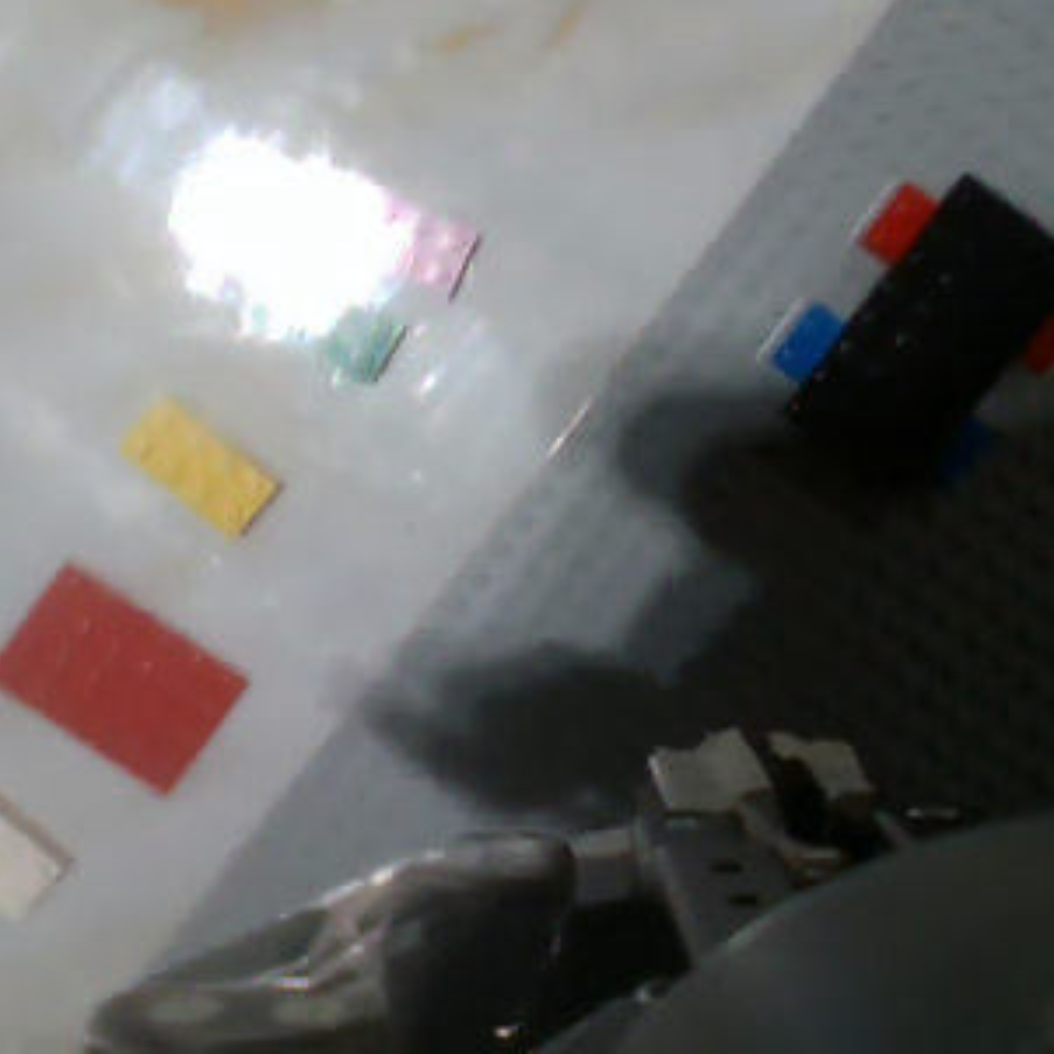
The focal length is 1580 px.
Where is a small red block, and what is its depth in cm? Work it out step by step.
Location: (124, 684)
Edges: (26, 619), (208, 738)
Size in pixels = √((208 − 26)² + (738 − 619)²) = 217 px
Real size ≈ 4.7 cm
Depth = focal length × real size / size in pixels = 1580 × 4.7 / 217 = 34.2 cm
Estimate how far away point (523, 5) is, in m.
0.337
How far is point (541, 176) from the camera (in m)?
0.339
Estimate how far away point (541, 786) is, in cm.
34.8
